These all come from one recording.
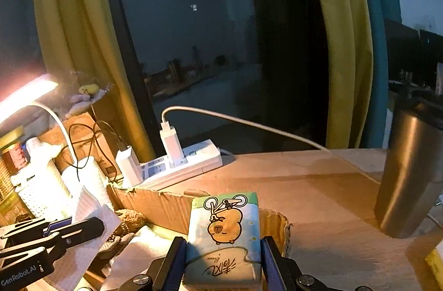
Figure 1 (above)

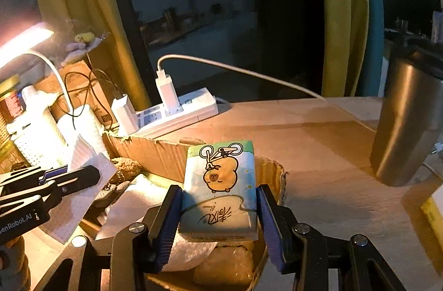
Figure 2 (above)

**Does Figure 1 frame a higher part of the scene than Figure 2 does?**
Yes

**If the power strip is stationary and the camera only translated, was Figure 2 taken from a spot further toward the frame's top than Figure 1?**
No

